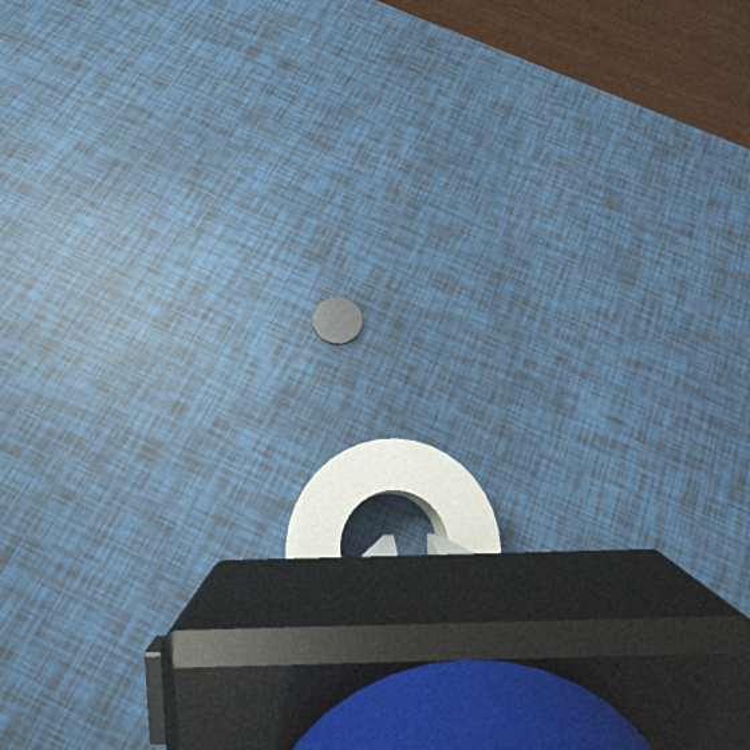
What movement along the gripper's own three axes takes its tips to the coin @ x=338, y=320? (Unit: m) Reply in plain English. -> The fingertips will meet the coin @ x=338, y=320 after a gripper-frame move of 0.024 m to the left, 0.069 m up and 0.036 m forward.
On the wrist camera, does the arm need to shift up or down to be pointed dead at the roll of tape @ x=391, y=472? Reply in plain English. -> From the wrist cam's viewpoint, getting the tool on the roll of tape @ x=391, y=472 means going up.
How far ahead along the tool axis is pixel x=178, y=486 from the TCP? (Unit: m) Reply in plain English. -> Counting only the direction the gripper points, pixel x=178, y=486 is ahead of the jaw tips by 0.014 m.
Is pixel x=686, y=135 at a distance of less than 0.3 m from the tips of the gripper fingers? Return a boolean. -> true
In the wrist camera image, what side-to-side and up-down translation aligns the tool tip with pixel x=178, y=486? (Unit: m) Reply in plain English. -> To point right at pixel x=178, y=486, I need to shift 0.075 m to the left and 0.013 m up.
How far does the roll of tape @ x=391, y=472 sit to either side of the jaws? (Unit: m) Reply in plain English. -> Lining my fingers up with the roll of tape @ x=391, y=472 takes a sideways move of 0.006 m to the left.
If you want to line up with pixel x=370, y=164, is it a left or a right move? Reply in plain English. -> Compared with the jaws, pixel x=370, y=164 is off to the left.
